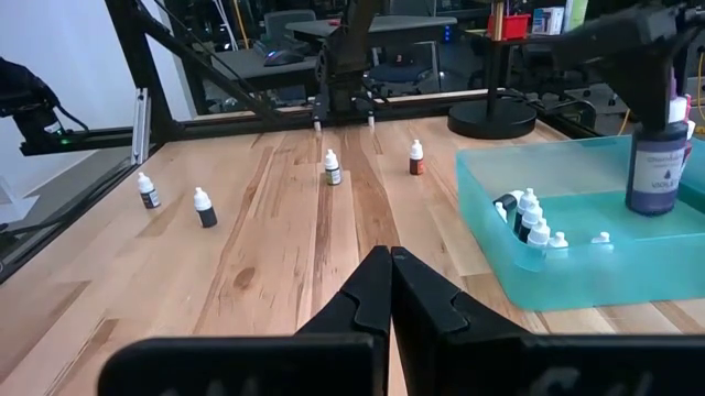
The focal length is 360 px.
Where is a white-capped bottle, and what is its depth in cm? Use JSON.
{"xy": [148, 191], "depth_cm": 46.9}
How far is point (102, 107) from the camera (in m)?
2.331
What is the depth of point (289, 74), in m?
1.044
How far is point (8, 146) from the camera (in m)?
2.026
